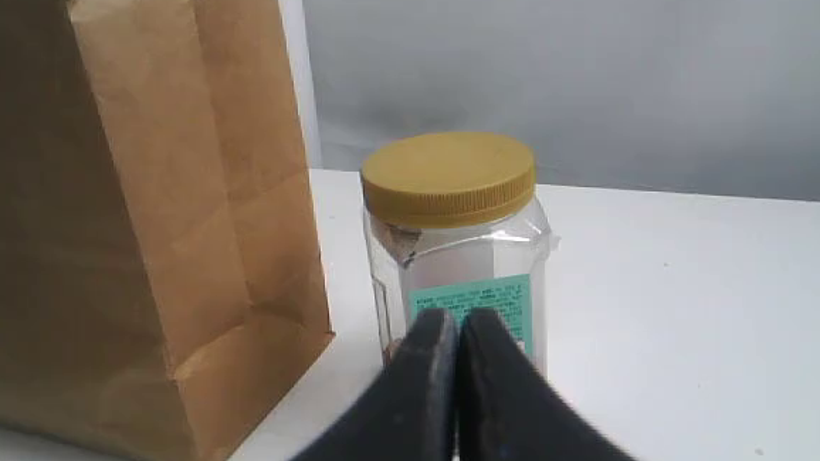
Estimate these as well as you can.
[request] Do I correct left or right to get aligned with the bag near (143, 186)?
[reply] left
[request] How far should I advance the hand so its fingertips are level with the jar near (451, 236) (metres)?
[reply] 0.215
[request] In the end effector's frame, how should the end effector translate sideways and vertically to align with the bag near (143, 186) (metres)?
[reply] 0.142 to the left, 0.036 down
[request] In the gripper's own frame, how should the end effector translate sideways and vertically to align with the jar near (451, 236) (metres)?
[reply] 0.003 to the right, 0.063 down
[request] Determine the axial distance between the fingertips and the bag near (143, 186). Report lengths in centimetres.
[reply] 21.6
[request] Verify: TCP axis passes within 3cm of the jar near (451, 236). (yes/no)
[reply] No
